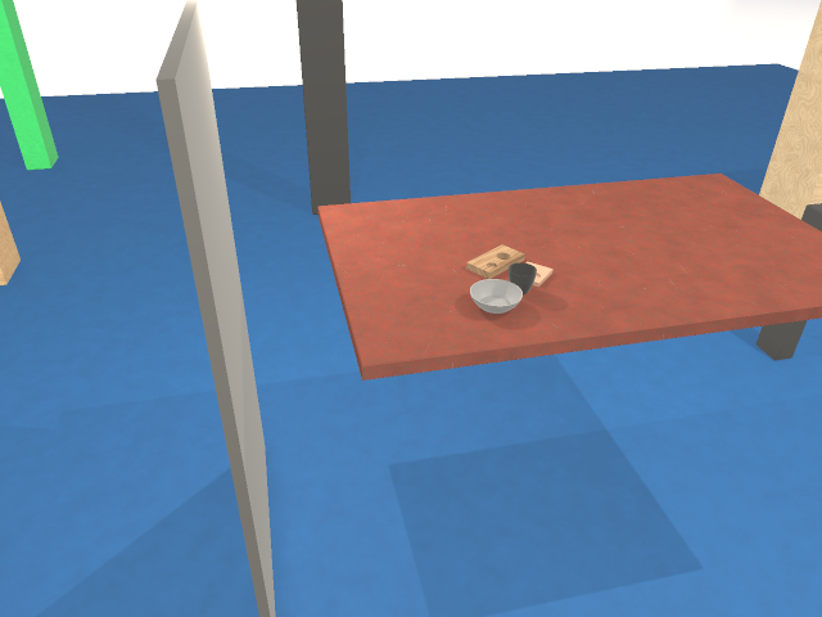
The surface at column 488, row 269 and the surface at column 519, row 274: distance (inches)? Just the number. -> 2.5
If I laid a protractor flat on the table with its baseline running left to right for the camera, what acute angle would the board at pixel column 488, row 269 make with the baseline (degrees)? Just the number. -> 45
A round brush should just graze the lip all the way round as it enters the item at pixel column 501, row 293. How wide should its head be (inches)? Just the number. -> 3.5
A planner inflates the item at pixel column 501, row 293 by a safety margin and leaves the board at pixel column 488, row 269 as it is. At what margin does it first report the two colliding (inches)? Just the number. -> 1.9
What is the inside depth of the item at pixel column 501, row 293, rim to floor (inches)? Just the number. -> 1.0
